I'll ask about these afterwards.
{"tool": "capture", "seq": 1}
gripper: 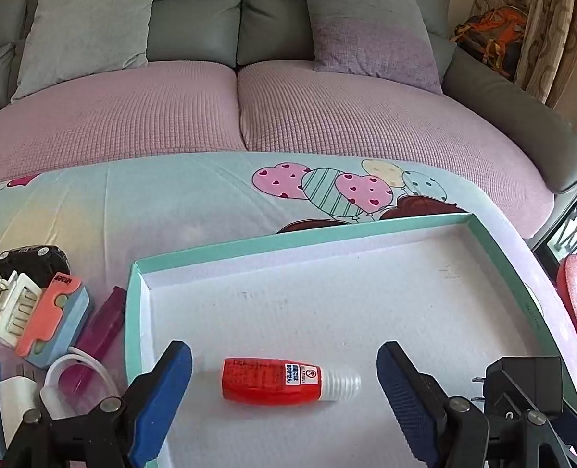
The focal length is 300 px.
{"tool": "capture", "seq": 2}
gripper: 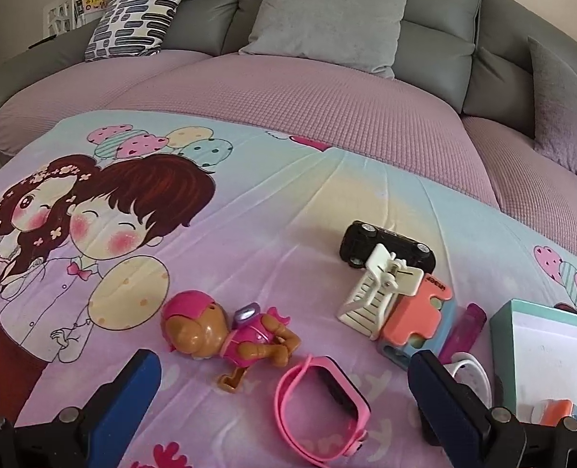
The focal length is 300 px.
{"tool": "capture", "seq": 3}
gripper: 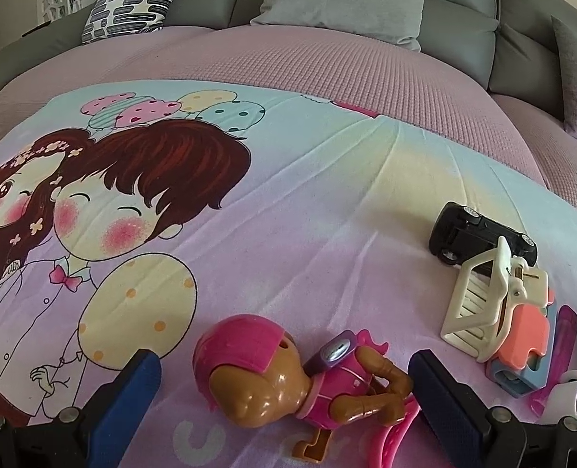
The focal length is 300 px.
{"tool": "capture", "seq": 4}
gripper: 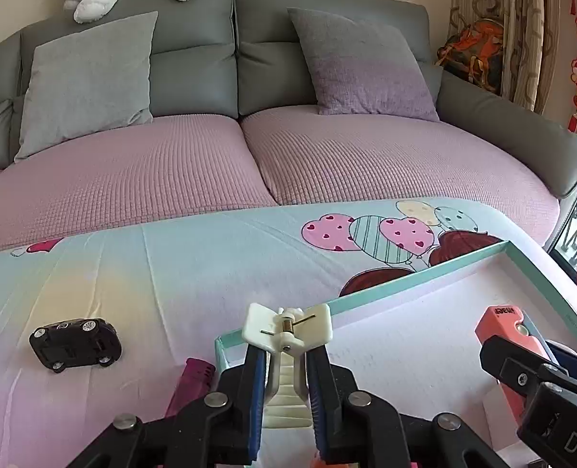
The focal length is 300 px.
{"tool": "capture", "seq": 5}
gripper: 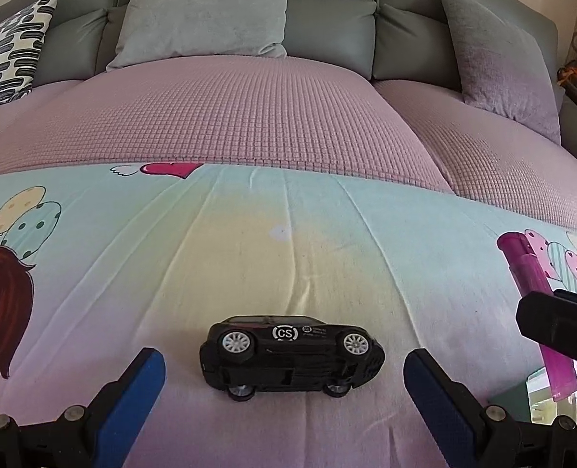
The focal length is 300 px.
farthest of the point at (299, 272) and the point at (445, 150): point at (445, 150)
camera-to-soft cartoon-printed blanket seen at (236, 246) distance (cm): 17
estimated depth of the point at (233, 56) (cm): 52
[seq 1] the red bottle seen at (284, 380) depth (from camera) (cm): 13
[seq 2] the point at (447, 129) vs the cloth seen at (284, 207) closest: cloth seen at (284, 207)
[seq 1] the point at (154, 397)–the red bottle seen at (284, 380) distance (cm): 8
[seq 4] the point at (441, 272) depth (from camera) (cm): 21
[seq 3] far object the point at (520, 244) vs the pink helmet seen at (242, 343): point at (520, 244)
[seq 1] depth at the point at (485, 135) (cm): 56
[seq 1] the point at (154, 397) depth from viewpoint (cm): 7
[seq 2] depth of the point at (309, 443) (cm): 13
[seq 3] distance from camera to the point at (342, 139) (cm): 22
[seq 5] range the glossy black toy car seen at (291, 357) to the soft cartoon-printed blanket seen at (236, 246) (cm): 8
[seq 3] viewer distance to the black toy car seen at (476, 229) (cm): 14
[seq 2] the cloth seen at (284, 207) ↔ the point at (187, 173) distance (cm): 10
